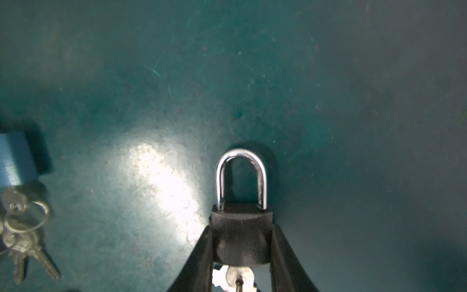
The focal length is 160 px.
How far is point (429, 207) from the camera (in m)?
0.10
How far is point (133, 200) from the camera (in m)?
0.09
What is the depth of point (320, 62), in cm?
8.2
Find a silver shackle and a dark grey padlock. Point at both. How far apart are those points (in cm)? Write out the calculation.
Silver shackle: pixel (239, 152), depth ≈ 8.5 cm
Dark grey padlock: pixel (240, 222), depth ≈ 8.3 cm
Difference across the image ≈ 3.3 cm
Depth difference = 8.5 − 8.3 = 0.2 cm
Distance = √(difference across the image² + depth difference²) = √(3.3² + 0.2²) = 3.3 cm
